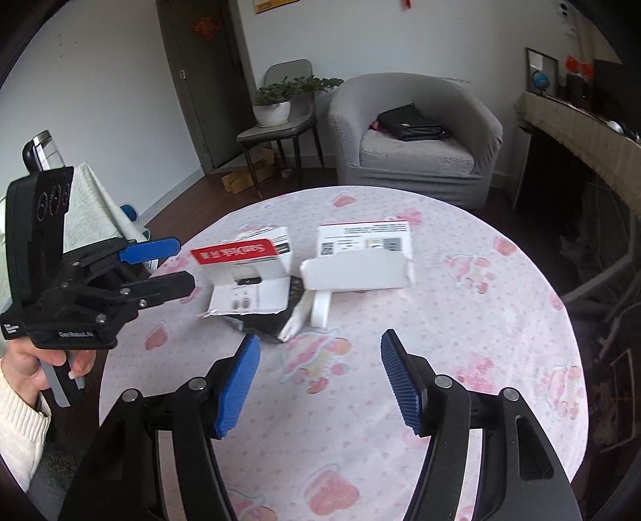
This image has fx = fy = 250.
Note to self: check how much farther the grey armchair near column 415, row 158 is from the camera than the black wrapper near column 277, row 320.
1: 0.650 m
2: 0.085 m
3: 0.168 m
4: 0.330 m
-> 1
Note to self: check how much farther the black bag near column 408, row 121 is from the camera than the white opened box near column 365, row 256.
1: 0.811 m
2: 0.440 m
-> 1
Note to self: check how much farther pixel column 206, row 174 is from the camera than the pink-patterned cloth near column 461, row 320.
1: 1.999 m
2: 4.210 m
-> 1
